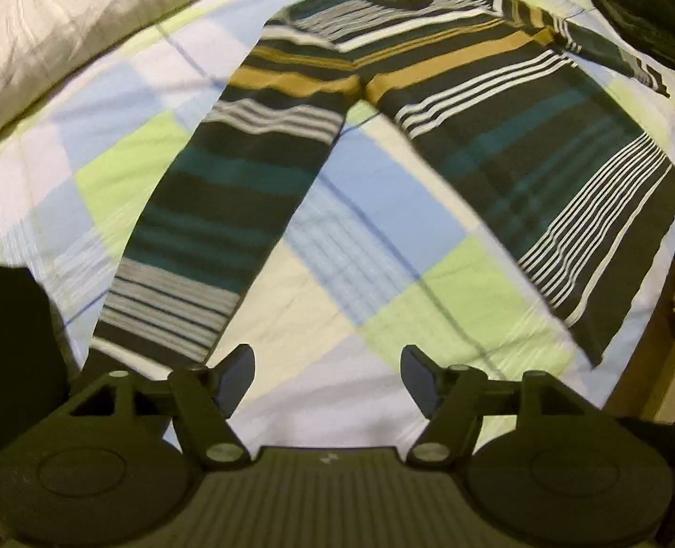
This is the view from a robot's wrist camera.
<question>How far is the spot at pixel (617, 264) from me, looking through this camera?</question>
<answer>The depth is 333 mm.</answer>
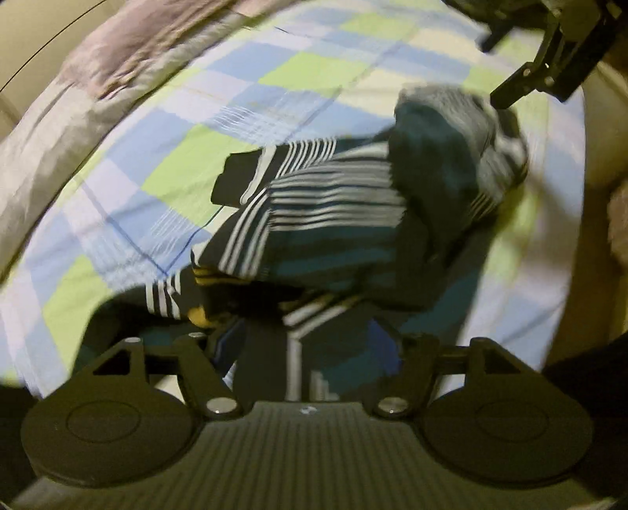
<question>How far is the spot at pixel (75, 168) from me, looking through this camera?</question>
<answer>The depth is 446 mm.</answer>
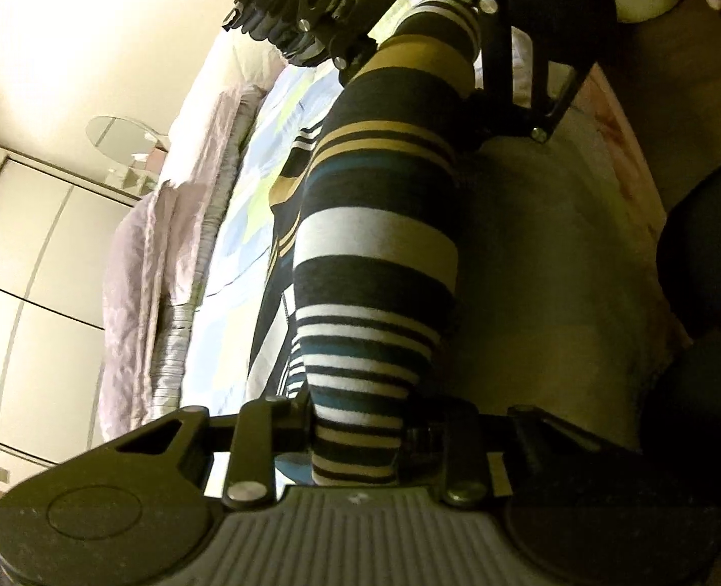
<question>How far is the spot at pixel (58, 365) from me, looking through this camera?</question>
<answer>The depth is 1624 mm.</answer>
